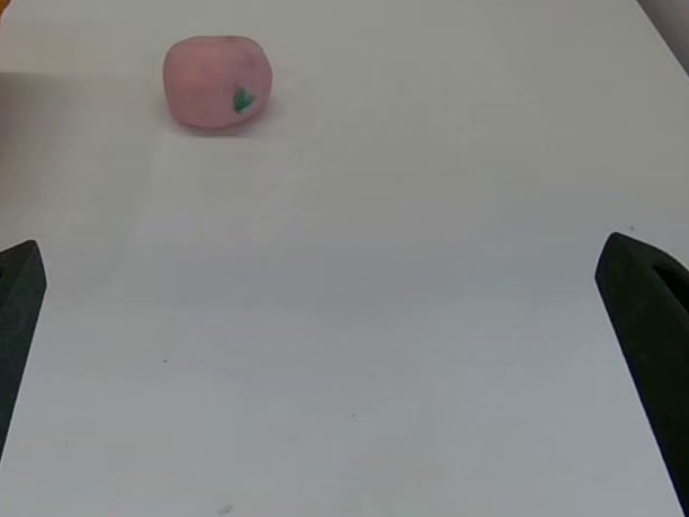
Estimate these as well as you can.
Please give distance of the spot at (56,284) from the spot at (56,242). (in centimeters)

About 2.9 centimeters.

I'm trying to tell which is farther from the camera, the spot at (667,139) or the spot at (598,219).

The spot at (667,139).

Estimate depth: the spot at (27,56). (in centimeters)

About 47.3 centimeters.

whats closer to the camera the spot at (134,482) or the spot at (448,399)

The spot at (134,482).

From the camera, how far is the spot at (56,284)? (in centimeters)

About 32.7 centimeters.

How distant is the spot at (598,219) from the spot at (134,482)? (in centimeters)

About 27.3 centimeters.

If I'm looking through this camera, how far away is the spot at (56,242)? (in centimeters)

About 34.7 centimeters.

